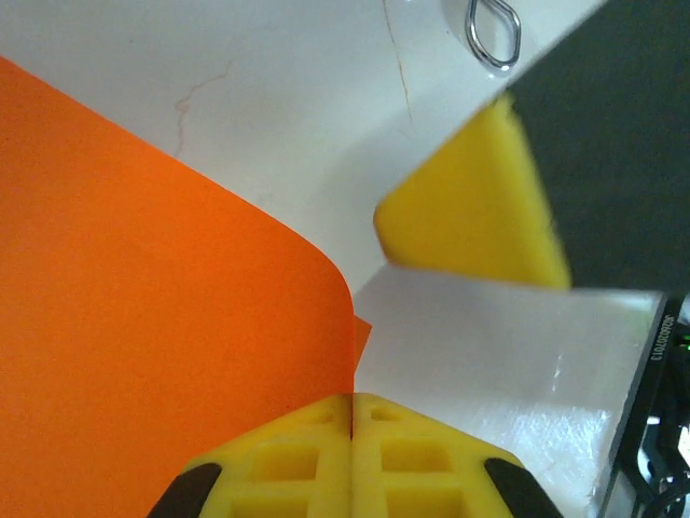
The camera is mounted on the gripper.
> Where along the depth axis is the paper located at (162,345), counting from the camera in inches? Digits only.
5
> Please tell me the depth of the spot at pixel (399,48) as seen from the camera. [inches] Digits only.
8
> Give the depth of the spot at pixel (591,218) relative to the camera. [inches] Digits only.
3
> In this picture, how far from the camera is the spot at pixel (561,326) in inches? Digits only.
9
